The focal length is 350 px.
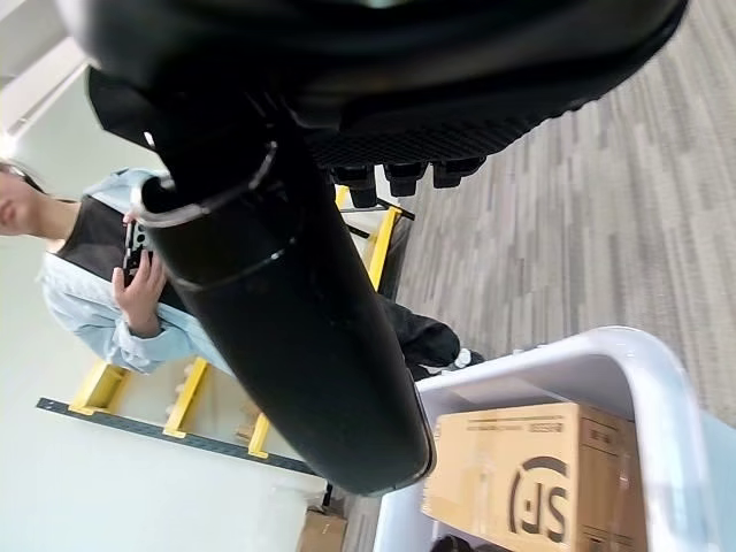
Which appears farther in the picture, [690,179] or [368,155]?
[690,179]

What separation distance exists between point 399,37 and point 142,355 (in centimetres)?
102.3

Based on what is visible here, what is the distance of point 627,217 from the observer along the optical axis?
846 millimetres

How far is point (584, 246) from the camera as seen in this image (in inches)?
36.70

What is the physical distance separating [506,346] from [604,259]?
0.366m

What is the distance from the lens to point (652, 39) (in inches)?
1.90

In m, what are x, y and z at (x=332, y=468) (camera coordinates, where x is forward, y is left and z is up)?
(0.083, 0.008, -0.044)

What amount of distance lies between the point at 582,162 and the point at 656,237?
38.0cm

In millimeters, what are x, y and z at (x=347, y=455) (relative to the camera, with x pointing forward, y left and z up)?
(81, 4, -40)

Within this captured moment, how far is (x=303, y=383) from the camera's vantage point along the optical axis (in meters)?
0.069

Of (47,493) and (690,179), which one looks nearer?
(690,179)

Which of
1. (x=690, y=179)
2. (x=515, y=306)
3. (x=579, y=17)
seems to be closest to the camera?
(x=579, y=17)

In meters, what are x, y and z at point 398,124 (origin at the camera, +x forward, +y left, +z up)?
(0.063, -0.006, 0.030)

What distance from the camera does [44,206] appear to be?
2.826 feet

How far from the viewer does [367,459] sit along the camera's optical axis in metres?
0.083

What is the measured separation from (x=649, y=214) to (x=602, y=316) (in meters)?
0.261

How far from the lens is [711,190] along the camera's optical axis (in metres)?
0.693

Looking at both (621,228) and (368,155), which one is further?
(621,228)

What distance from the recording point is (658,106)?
0.862 meters

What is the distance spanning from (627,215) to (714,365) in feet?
1.335

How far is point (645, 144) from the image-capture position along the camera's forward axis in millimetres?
864

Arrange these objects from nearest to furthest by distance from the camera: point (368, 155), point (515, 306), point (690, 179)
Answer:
point (368, 155)
point (690, 179)
point (515, 306)

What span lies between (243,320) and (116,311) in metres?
1.031
